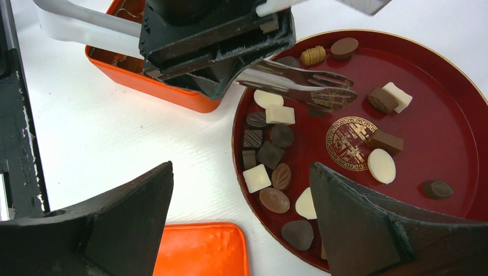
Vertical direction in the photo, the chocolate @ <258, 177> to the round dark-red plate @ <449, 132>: up.
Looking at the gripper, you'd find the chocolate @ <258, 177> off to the right in this shot.
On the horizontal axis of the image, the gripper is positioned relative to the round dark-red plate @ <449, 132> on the left.
